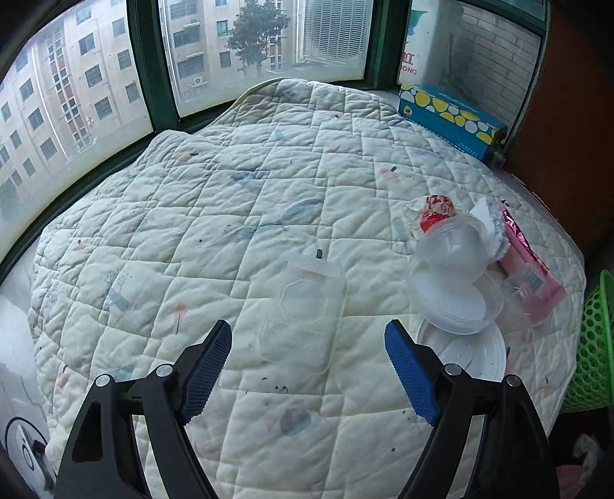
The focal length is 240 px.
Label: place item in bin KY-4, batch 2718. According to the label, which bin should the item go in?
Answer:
The item should go in bin KY-4.
Of the two, the blue tissue box at (449, 115) and pixel (324, 217), which one is farther back?
Answer:
the blue tissue box at (449, 115)
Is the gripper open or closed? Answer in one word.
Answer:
Open
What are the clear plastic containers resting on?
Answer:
They are resting on a white quilted cloth with a faded pattern.
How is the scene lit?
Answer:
It is lit by soft daylight coming through the windows.
Which one is closer up, the white quilt at (215, 215) or the red-and-white wrapper at (436, 211)?
Answer:
the red-and-white wrapper
